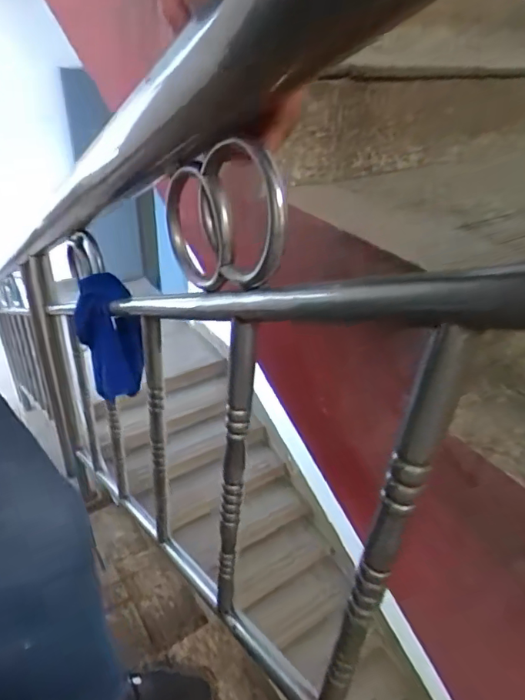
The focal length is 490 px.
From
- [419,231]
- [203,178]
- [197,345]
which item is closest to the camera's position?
[203,178]

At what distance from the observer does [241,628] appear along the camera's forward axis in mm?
651

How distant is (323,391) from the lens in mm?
669

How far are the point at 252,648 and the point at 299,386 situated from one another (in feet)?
1.134

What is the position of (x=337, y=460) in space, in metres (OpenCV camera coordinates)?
(0.102, 0.150, 0.670)

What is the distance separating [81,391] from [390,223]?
0.796m

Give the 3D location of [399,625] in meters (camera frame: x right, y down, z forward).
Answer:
(0.181, 0.364, 0.651)

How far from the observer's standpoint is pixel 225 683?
0.812 m

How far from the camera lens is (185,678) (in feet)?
2.683

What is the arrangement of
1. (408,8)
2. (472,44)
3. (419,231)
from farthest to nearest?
1. (472,44)
2. (419,231)
3. (408,8)

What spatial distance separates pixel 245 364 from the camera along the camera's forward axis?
432 millimetres

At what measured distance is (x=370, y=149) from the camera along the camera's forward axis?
2.330 ft

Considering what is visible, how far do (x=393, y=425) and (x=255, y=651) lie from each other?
1.116 feet

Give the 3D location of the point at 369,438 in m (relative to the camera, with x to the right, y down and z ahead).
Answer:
(0.132, 0.109, 0.605)

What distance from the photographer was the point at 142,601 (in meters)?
1.076

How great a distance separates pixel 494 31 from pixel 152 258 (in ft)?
2.301

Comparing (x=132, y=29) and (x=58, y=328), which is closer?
(x=132, y=29)

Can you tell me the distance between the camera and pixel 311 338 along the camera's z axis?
66.9cm

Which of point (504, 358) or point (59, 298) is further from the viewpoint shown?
point (59, 298)

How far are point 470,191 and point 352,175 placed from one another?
8.19 inches

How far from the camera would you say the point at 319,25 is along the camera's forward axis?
10.44 inches

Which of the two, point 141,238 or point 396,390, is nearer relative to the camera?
point 396,390

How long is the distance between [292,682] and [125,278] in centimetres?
56.9
